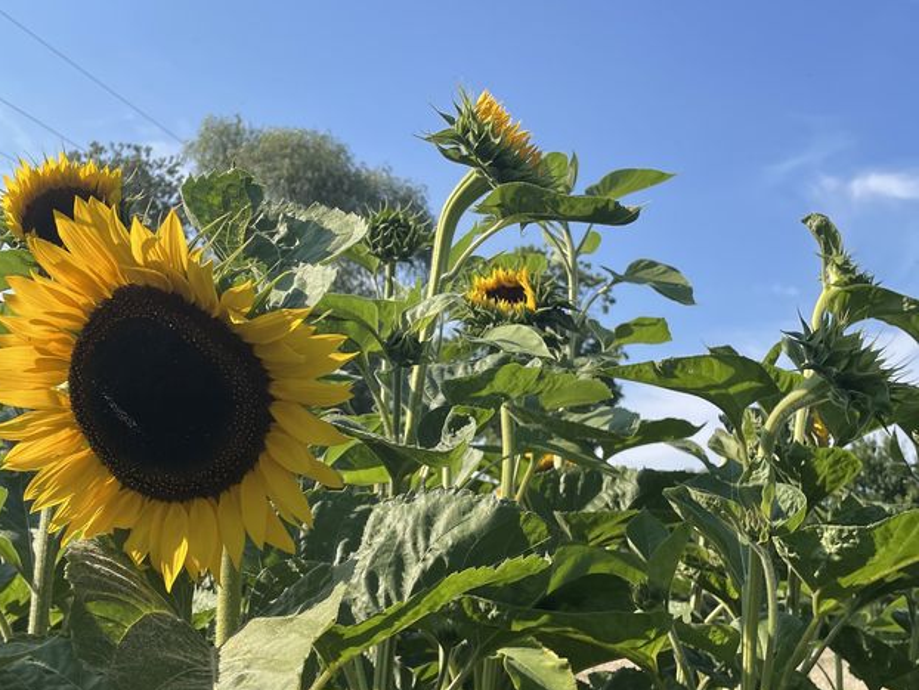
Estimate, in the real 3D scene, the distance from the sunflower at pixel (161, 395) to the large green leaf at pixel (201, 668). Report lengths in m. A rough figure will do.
0.24
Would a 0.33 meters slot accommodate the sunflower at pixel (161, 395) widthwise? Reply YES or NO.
YES.
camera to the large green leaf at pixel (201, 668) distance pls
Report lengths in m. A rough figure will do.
0.86
